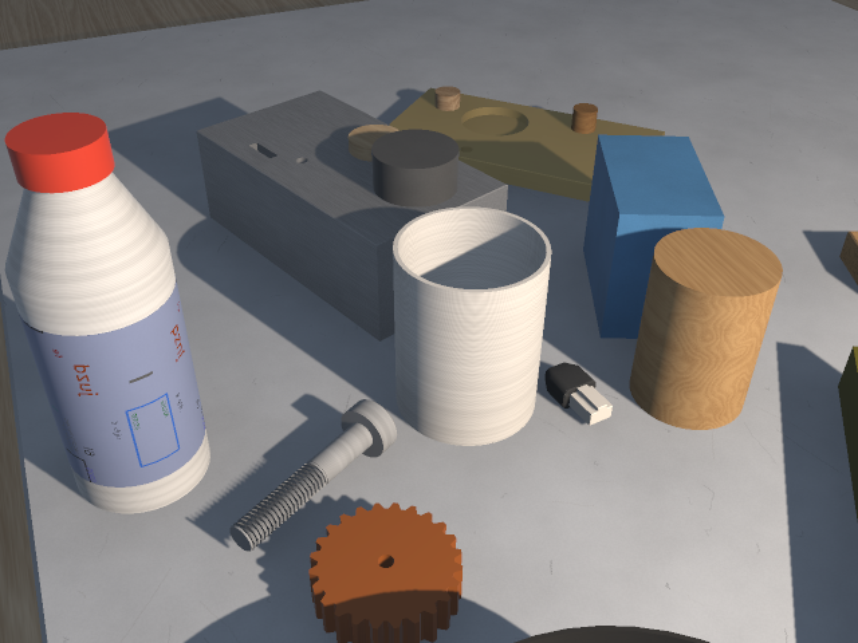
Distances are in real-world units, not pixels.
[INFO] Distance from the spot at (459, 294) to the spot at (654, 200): 5 inches
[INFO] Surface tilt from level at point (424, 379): 90 deg
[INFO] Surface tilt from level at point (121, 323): 89 deg
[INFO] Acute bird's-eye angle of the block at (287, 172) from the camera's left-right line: 48 deg
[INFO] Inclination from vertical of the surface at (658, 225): 0 deg
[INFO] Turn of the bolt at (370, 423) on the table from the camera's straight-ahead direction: 37 deg
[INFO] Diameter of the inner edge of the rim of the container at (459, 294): 2 inches
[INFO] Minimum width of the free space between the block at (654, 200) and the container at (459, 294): 2 inches
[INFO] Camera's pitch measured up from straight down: 53 deg
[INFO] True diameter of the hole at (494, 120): 2 inches
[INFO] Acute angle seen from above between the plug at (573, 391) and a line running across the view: 61 deg
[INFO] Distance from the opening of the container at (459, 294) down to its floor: 3 inches
